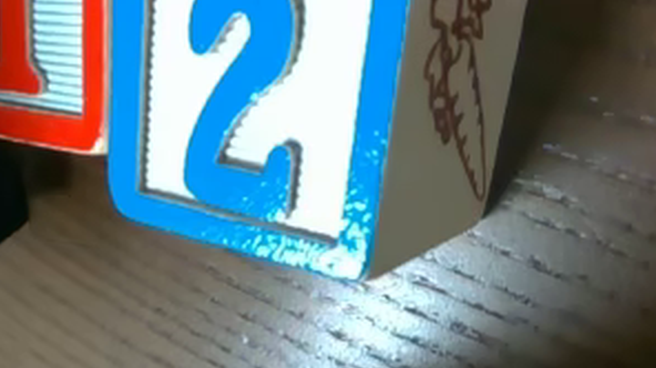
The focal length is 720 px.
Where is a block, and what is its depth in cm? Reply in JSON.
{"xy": [318, 14], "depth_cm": 5.4}
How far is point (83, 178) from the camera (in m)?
0.120
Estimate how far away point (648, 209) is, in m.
0.071
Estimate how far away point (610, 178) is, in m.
0.073
